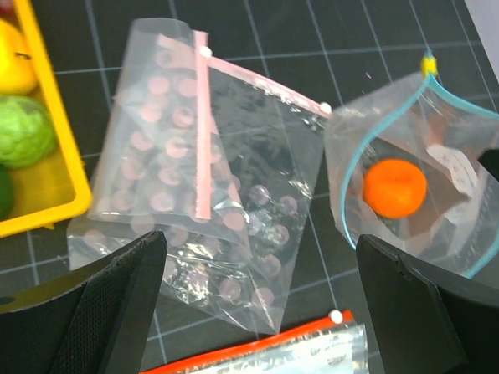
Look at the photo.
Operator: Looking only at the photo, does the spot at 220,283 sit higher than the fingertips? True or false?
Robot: False
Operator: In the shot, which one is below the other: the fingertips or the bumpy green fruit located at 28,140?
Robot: The fingertips
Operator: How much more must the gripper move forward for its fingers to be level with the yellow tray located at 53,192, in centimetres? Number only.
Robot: 15.4
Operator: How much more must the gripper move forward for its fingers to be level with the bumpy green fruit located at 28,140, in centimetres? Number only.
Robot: 16.0
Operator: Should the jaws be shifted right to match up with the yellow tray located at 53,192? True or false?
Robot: False
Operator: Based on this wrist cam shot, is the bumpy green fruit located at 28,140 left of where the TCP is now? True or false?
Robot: True
